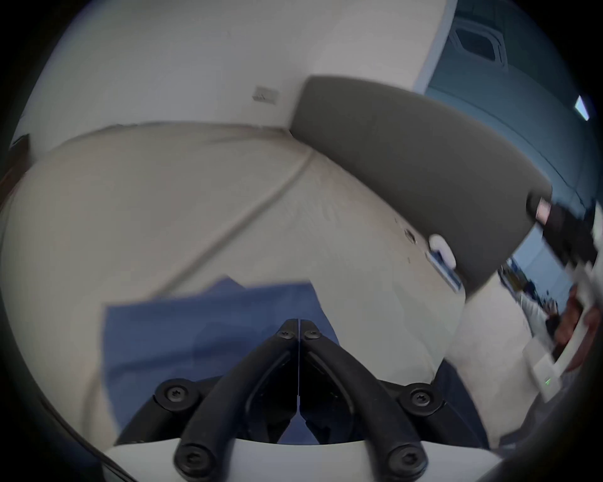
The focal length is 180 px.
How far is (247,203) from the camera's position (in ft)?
1.097

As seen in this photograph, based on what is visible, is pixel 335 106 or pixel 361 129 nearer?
pixel 361 129

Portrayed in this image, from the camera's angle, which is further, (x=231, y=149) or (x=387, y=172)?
(x=387, y=172)

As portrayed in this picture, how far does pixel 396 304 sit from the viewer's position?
0.962 ft

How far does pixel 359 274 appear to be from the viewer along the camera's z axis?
1.016ft

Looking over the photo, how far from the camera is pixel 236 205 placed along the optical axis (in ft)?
1.048

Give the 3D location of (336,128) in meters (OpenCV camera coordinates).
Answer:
(0.188, -0.614, 0.830)

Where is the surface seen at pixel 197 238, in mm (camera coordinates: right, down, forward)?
(-153, -5, 235)

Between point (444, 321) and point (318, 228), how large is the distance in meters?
0.374

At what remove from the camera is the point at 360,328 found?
0.766ft

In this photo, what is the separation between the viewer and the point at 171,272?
18.3cm

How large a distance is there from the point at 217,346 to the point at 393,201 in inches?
29.26

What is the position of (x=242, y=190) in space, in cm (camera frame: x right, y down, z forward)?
(-12.6, -11.0, 36.0)

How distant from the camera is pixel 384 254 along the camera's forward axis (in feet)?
1.271

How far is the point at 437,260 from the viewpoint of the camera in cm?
50.4

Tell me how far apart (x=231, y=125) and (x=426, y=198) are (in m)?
0.999

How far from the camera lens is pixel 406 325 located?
0.266 meters

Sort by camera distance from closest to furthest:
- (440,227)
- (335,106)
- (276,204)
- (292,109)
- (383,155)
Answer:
(276,204)
(440,227)
(383,155)
(335,106)
(292,109)

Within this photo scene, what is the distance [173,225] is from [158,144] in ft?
1.450

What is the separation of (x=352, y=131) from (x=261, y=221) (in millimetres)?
748

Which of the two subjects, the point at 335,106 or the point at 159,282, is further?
the point at 335,106

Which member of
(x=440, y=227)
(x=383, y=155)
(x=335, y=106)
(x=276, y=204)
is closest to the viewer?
(x=276, y=204)

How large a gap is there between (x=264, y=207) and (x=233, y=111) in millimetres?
1094
